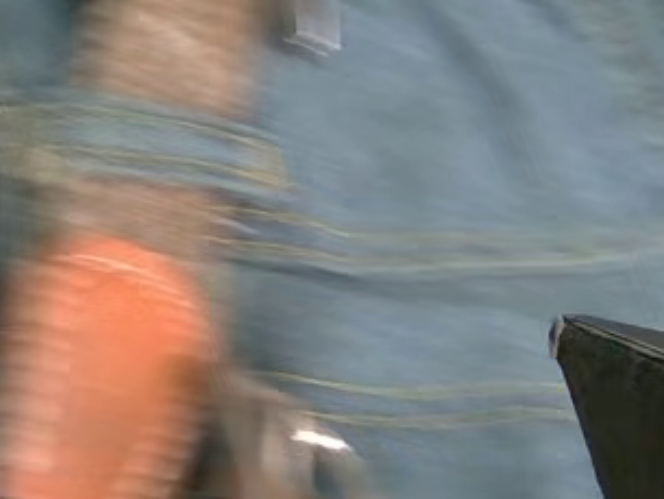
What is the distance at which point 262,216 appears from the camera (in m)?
0.180

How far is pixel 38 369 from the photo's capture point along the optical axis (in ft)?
0.384

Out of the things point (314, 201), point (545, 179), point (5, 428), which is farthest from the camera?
point (545, 179)

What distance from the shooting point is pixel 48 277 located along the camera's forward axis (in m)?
0.122

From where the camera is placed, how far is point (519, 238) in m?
0.240

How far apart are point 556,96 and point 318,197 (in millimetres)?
126

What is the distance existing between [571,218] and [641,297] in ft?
0.099

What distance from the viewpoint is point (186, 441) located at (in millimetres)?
123

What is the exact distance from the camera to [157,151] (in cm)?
14.9

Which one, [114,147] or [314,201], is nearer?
[114,147]

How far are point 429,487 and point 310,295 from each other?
4.5 centimetres

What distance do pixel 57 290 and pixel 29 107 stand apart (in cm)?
3.9

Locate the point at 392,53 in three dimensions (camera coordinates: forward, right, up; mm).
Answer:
(248, 17, 55)

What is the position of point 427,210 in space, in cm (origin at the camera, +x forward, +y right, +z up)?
(22.1, 2.3, 1.0)

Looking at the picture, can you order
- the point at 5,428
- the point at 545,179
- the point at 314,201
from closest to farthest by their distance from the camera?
the point at 5,428
the point at 314,201
the point at 545,179

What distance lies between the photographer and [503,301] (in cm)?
22.1

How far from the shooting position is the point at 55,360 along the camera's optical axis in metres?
0.118

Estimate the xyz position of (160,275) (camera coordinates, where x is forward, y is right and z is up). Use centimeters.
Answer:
(13.3, -2.7, -0.4)

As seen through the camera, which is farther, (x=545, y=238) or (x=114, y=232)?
(x=545, y=238)

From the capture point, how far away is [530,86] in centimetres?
28.4

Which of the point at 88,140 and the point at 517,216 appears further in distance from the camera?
the point at 517,216

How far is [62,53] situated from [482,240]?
0.121 metres
